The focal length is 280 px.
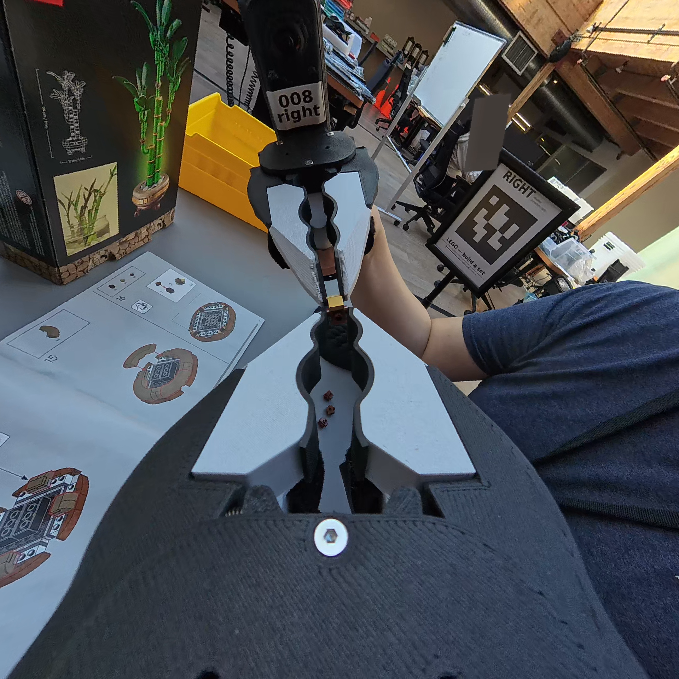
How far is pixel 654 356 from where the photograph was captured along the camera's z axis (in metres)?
0.27

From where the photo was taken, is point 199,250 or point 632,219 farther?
point 632,219

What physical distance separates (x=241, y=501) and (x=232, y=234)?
51.1 cm

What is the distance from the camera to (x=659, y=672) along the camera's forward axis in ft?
0.61

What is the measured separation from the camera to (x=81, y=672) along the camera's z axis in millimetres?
37

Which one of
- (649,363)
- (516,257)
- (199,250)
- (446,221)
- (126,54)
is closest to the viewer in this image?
(126,54)

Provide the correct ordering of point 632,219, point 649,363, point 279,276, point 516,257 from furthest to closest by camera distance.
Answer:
point 632,219 > point 516,257 > point 279,276 > point 649,363

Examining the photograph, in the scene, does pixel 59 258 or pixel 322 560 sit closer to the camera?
pixel 322 560

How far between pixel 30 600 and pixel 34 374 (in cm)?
16.3

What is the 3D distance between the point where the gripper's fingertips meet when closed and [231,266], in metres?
0.35

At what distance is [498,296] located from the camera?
331.3cm

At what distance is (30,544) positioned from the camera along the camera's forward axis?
19.4 centimetres

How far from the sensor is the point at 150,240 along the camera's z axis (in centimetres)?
39.2

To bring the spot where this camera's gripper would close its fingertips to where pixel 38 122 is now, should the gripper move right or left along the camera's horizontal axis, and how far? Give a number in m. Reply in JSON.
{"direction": "left", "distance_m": 0.211}

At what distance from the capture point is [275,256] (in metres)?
0.21

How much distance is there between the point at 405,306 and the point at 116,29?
37.1cm

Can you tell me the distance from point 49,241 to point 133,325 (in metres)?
0.10

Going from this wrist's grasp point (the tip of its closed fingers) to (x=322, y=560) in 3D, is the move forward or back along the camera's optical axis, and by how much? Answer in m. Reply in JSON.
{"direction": "back", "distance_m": 0.105}

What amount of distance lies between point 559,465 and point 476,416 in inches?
11.67

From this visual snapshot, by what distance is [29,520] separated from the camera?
0.653 ft

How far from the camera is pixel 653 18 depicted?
14.011ft

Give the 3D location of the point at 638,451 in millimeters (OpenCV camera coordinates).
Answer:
(266, 100, 253)

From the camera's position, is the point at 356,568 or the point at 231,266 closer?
the point at 356,568

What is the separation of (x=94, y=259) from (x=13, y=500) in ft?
0.80

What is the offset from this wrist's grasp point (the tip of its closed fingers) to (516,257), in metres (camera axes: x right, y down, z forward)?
(0.486, -0.211, 0.627)

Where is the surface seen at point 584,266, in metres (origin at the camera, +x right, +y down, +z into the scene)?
(1.872, -0.555, 2.175)

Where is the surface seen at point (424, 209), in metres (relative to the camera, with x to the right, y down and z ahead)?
(0.954, -1.462, 3.196)
